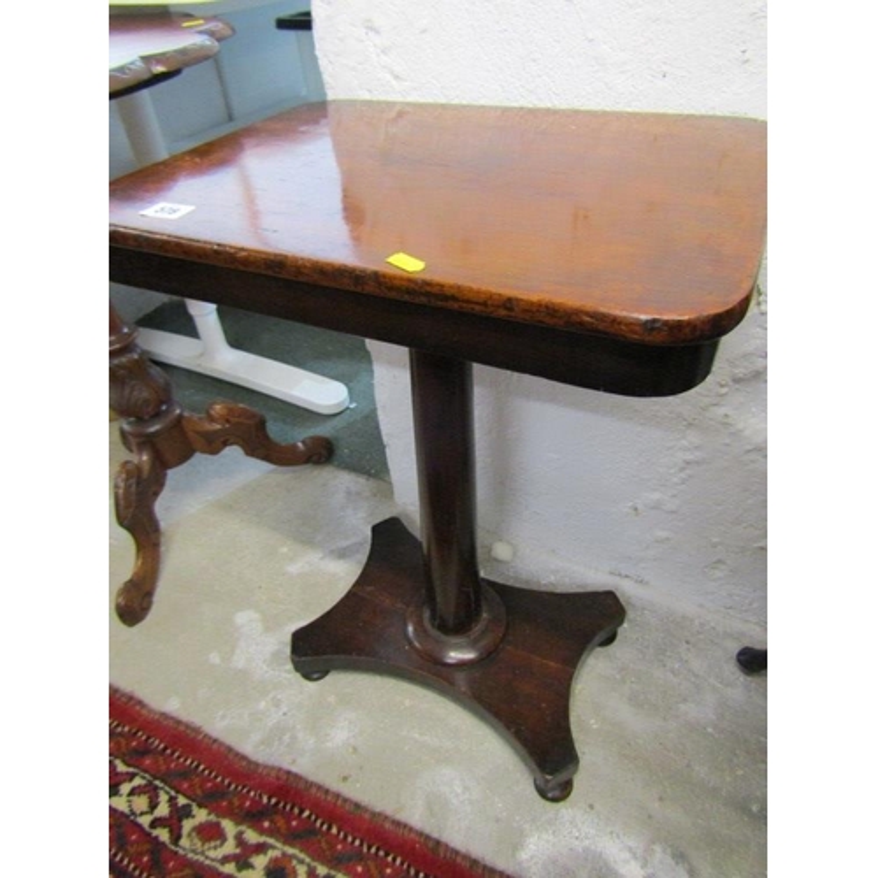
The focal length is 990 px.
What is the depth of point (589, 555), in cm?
138.7
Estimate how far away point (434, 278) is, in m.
0.79
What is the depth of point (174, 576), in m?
1.44
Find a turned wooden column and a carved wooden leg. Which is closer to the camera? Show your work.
Turned wooden column: pixel (450, 518), depth ≈ 115.3 cm
Carved wooden leg: pixel (169, 452), depth ≈ 148.5 cm
Depths: 115.3 < 148.5
Closer: turned wooden column
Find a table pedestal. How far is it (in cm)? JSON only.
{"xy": [457, 604], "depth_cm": 121.7}
